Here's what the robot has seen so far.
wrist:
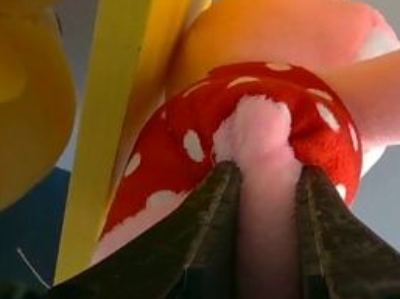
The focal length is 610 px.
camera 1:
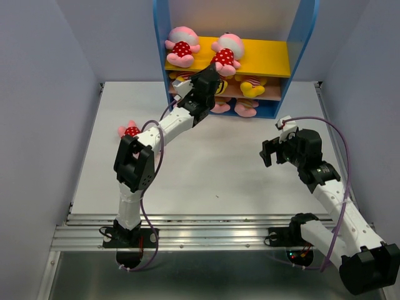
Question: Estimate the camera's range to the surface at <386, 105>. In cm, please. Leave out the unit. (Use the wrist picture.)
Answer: 17.2

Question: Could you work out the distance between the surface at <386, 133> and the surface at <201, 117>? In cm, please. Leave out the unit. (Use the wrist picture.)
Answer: 5.8

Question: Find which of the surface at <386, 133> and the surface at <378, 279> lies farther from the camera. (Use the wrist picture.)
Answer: surface at <386, 133>

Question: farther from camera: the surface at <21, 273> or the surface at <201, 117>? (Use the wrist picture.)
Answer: surface at <21, 273>

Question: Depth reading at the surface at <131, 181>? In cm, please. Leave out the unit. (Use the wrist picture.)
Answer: 16.2

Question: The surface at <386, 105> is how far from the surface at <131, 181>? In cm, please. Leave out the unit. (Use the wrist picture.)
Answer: 7.5

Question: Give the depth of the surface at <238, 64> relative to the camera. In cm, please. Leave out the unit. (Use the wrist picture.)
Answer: 17.0

